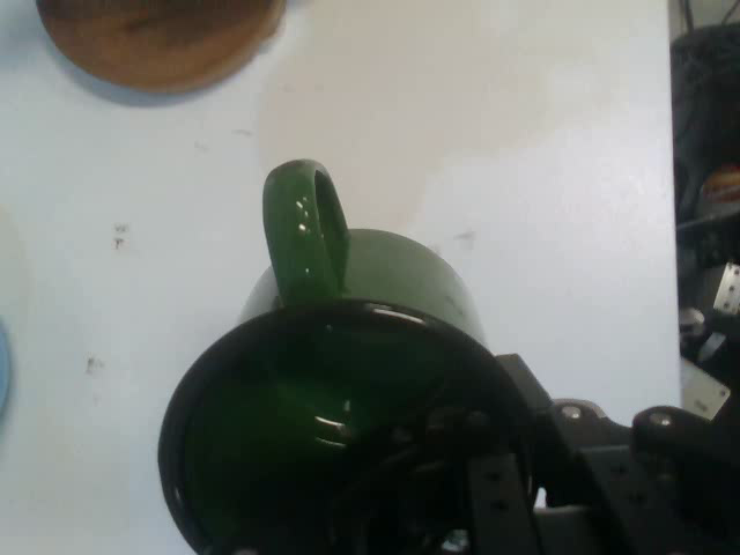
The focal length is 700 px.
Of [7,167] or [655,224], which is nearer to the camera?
[655,224]

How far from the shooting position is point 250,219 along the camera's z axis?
40.2 cm

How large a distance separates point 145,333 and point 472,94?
0.231m

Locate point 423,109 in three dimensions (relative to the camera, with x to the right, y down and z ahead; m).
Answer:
(0.030, -0.095, 0.397)

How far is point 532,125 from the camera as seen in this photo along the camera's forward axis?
389 mm

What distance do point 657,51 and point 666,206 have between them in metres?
0.086

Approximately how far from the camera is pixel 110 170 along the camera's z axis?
16.31 inches

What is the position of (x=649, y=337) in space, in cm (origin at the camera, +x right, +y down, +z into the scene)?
(14.7, 3.2, 37.3)

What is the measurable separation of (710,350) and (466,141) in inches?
17.39

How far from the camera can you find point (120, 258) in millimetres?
409

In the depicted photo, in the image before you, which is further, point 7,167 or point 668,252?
point 7,167

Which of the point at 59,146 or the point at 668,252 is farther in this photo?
the point at 59,146

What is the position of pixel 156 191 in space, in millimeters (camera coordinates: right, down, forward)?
(-125, -50, 410)

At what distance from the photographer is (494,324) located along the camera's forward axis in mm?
383

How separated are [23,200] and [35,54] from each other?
0.089 m

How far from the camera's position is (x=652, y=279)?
1.231ft

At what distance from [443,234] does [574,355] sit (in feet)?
0.316

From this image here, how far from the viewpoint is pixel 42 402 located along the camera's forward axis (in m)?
0.408

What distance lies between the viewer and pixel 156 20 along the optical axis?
40.5cm

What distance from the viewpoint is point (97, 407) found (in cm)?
40.4

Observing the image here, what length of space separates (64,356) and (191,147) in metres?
0.142
